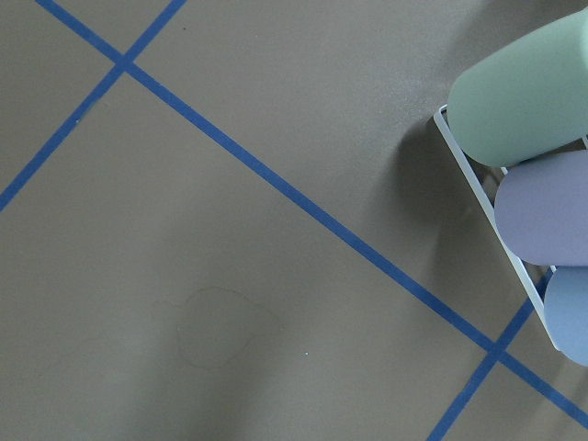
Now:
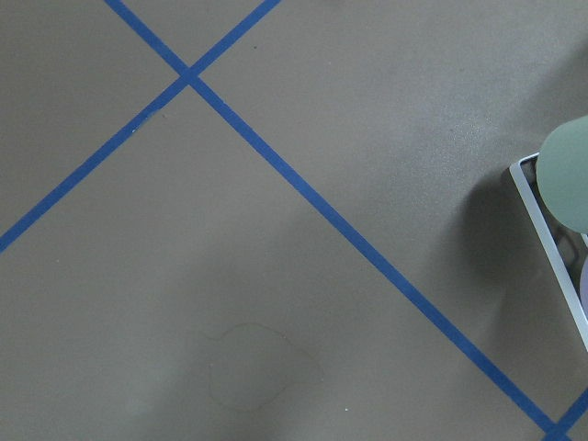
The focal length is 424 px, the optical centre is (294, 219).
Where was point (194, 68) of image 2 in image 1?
[128, 55]
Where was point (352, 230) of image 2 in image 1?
[294, 190]
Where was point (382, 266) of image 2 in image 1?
[326, 221]
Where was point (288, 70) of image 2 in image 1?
[218, 47]
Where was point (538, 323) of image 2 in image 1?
[472, 255]
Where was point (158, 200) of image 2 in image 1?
[110, 184]
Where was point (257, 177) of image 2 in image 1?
[201, 152]
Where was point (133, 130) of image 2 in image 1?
[77, 121]
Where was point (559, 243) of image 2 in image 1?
[484, 180]
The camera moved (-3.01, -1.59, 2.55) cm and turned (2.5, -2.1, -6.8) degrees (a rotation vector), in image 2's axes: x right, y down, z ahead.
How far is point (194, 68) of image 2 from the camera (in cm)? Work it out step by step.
Match in image 1: (128, 55)
Lens distortion: small
With the camera's turn undone = (128, 55) rotated by (-2.5, 2.1, 6.8) degrees = (167, 61)
Parallax in x = 167 - 194 = -27 px
Pixels from centre = 167 - 294 = -127 px
Depth = (focal length · move right - pixels from centre · move ahead) / parallax = (424 · (-3.01) - (-127) · 2.55) / (-27) = (-1276.24 - (-323.85)) / (-27) = -952.39 / (-27) = 35.3 cm
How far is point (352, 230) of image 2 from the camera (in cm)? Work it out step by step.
Match in image 1: (294, 190)
Lens distortion: small
With the camera's turn undone = (294, 190) rotated by (-2.5, 2.1, 6.8) degrees = (312, 210)
Parallax in x = 312 - 352 = -40 px
Pixels from centre = 312 - 294 = 18 px
Depth = (focal length · move right - pixels from centre · move ahead) / parallax = (424 · (-3.01) - 18 · 2.55) / (-40) = (-1276.24 - 45.9) / (-40) = -1322.14 / (-40) = 33.1 cm
